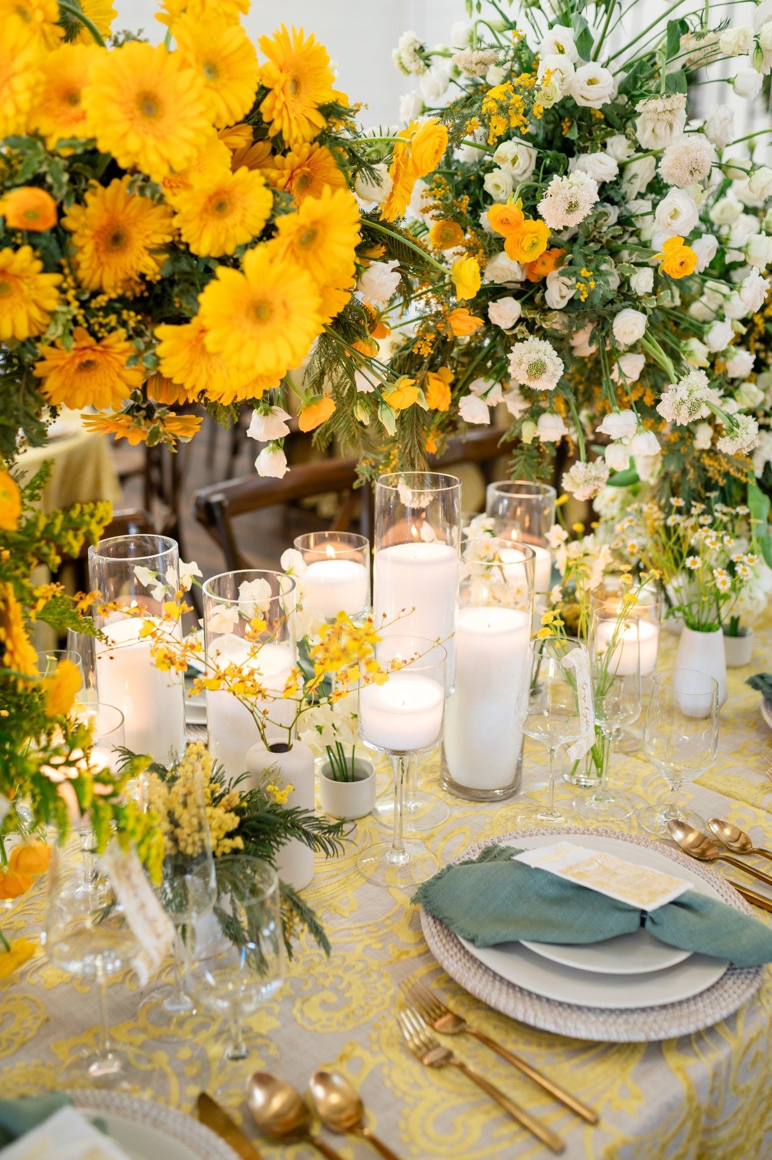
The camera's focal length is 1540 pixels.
Q: How long is the tall glass cylinder vase seen at (488, 674), as best you can tell?
(A) 0.29 metres
(B) 0.60 metres
A: (A) 0.29 metres
Q: The glass candle holder seen at (128, 648): how long?
(A) 0.24 metres
(B) 0.05 metres
(C) 0.11 metres
(D) 0.52 metres
A: (A) 0.24 metres
Q: Check the length of the gold fork seen at (462, 1028).
(A) 0.45 metres
(B) 0.21 metres
(C) 0.94 metres
(D) 0.10 metres
A: (B) 0.21 metres
Q: Does the tall glass cylinder vase seen at (488, 674) stretch wider than 0.11 metres?
(A) No
(B) Yes
A: (A) No
Q: Planning a pinch grasp on the glass candle holder seen at (128, 648): how wide is it?
(A) 0.09 metres
(B) 0.04 metres
(C) 0.02 metres
A: (A) 0.09 metres
Q: How far is the tall glass cylinder vase seen at (488, 674) located from the glass candle holder seen at (128, 648)?
(A) 0.40 metres
(B) 0.66 metres
(C) 1.10 metres
A: (A) 0.40 metres
